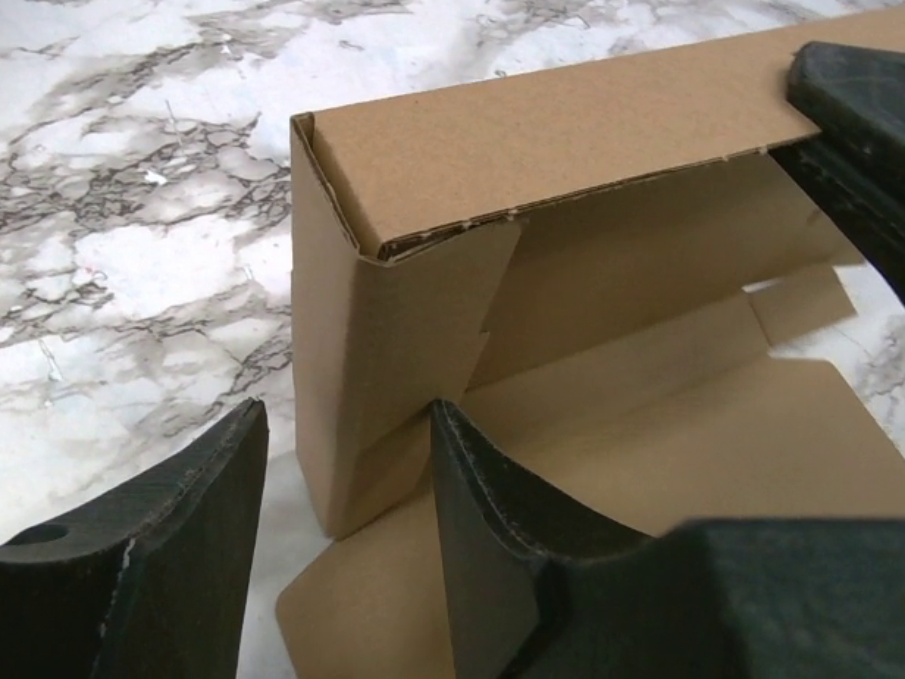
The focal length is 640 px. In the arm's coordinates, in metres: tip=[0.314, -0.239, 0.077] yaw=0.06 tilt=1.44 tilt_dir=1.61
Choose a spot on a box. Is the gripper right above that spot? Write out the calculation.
Box: at (487, 175)
Spot straight below the gripper: (346, 414)
Error right in the image ≈ 0.012 m
Error up in the image ≈ 0.008 m
Image right, in the arm's axes = (cos(yaw), sin(yaw)) = (cos(0.06), sin(0.06)) = (0.998, 0.060)
Image up, in the arm's axes = (-sin(yaw), cos(yaw)) = (-0.060, 0.998)
Move = error right × image right + error up × image up = 0.012 × (0.998, 0.060) + 0.008 × (-0.060, 0.998) = (0.011, 0.009) m
Target = tip + move = (0.314, -0.239) + (0.011, 0.009) = (0.325, -0.230) m
Length of the move = √(0.011² + 0.009²) = 0.014 m
Lined up (within 0.02 m)? 0.014 < 0.02, so yes
